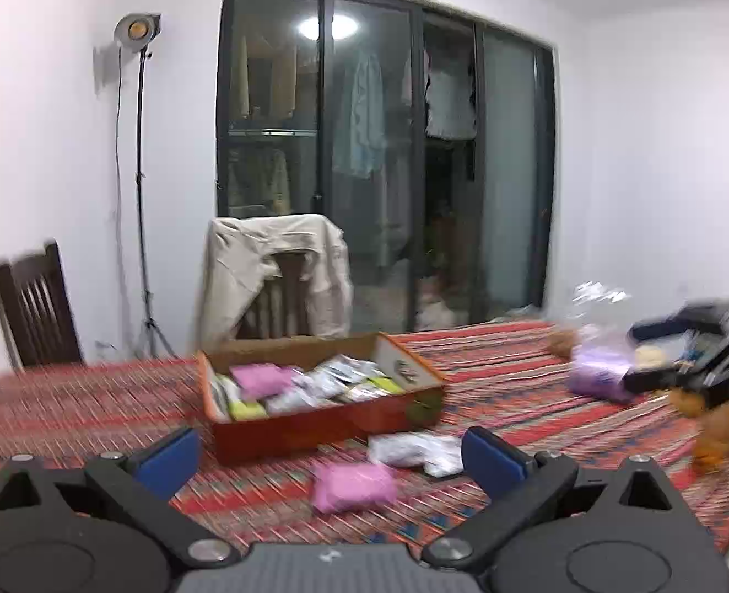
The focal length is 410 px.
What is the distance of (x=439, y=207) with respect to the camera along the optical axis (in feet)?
11.596

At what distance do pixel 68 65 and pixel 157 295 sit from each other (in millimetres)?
1148

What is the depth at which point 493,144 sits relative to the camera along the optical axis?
2513mm

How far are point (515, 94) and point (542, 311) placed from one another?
5.107 ft

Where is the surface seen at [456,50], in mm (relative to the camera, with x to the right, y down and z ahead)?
(671, -1730, 2471)

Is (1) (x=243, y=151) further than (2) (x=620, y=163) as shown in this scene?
No

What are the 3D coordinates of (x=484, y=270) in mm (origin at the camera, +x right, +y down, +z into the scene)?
(819, -184, 2740)

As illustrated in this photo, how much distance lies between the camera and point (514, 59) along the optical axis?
7.974ft

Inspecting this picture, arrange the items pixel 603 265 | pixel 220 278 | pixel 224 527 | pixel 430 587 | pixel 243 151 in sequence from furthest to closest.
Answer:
pixel 603 265 → pixel 243 151 → pixel 220 278 → pixel 224 527 → pixel 430 587

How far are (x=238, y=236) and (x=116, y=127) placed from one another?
88.6cm

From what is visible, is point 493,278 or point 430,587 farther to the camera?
point 493,278

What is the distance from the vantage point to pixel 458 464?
0.467 meters

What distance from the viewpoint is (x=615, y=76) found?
2312 millimetres

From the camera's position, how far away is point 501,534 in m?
0.062

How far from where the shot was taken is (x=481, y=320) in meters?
2.844

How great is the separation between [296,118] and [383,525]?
215.2 centimetres

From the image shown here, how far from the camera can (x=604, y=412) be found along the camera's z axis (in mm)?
593

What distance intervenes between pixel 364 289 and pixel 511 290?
1.101m

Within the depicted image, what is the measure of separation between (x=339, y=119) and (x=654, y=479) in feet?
8.464

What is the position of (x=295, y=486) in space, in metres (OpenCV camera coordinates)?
(-0.076, 0.215, 0.426)

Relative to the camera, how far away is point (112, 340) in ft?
5.107

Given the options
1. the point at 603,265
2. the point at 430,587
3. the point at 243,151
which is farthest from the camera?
the point at 603,265

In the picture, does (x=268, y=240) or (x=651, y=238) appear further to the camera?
(x=651, y=238)
